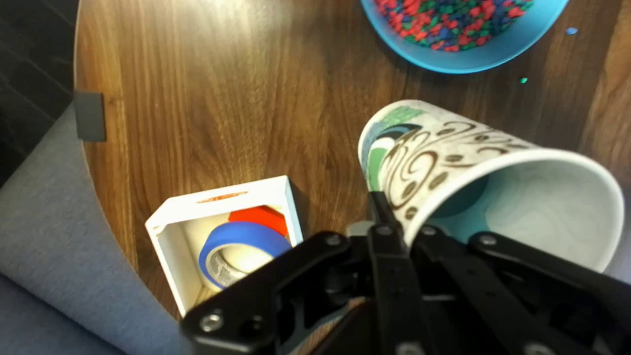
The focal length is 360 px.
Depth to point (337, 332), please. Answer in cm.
8.5 cm.
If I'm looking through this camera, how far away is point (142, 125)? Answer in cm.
36.4 cm.
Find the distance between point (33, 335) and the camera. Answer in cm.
107.5 cm.
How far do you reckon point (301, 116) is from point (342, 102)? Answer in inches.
1.7 in.
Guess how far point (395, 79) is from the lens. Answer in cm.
36.1 cm.
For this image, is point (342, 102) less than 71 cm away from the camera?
Yes.
